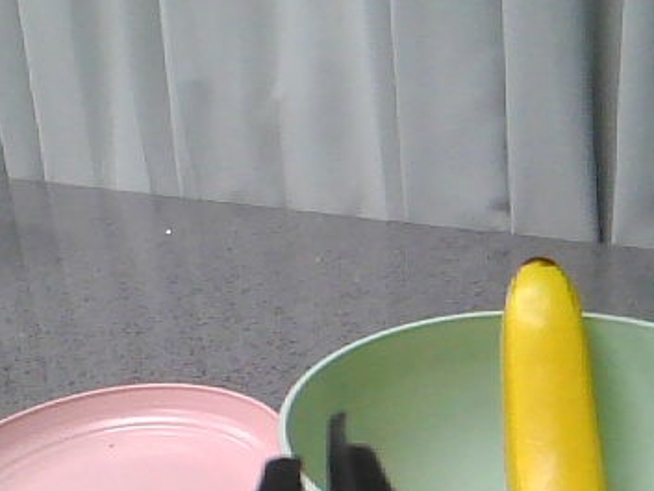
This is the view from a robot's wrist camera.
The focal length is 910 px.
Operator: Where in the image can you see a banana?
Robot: x=553, y=427
